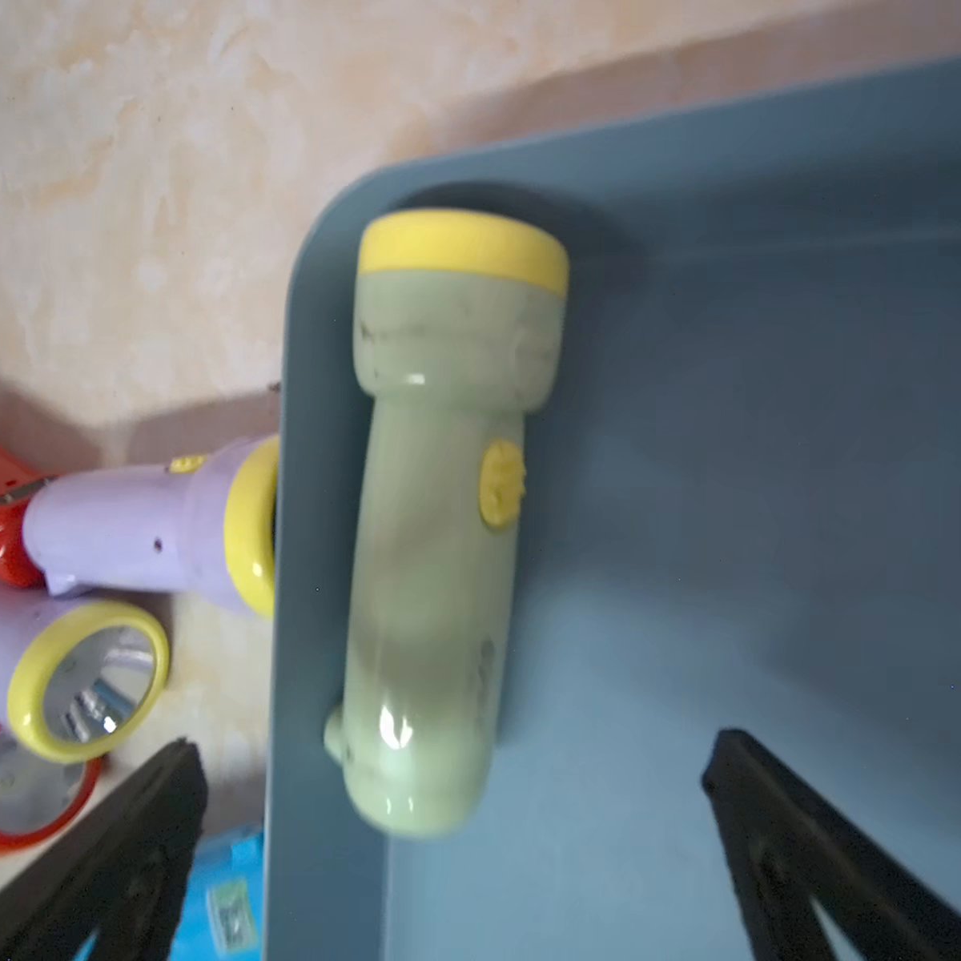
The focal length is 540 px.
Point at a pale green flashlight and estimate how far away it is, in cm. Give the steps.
Position in the image: (439, 515)
Opposite edges: (403, 835), (469, 211)
Apparent size = sqrt((469 - 403)^2 + (835 - 211)^2) = 627 px
True size: about 11.8 cm
Depth = focal length * true size / apparent size = 540 * 11.8 / 627 = 10.2 cm
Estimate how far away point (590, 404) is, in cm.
12.6
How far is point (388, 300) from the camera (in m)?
0.102
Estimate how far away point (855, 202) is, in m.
0.100
